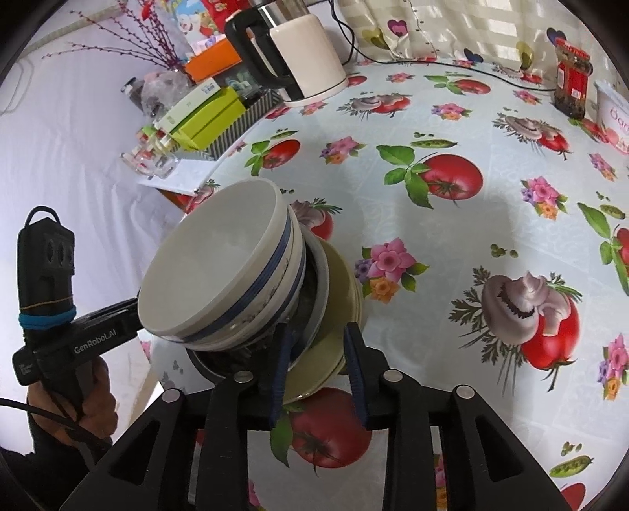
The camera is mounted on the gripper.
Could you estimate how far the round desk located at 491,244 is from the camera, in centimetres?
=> 15.8
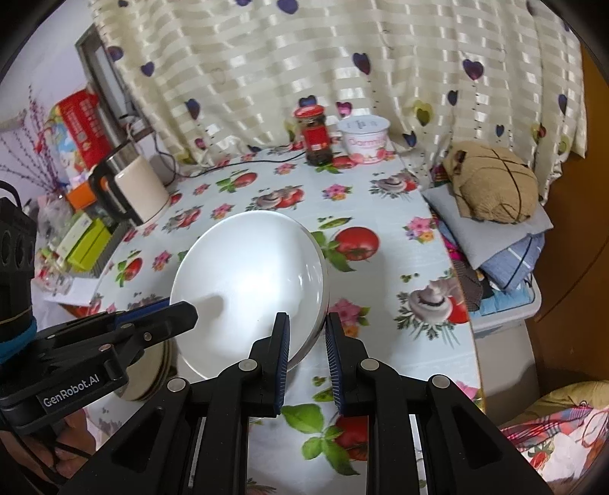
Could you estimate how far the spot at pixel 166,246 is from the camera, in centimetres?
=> 45.6
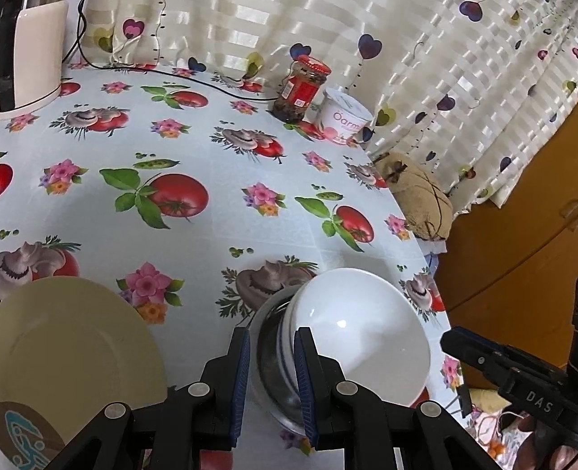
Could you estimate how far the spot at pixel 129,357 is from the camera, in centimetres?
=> 14.5
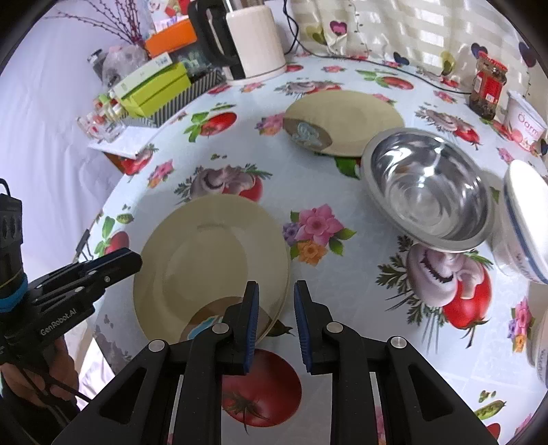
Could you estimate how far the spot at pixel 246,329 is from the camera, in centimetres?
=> 7.9
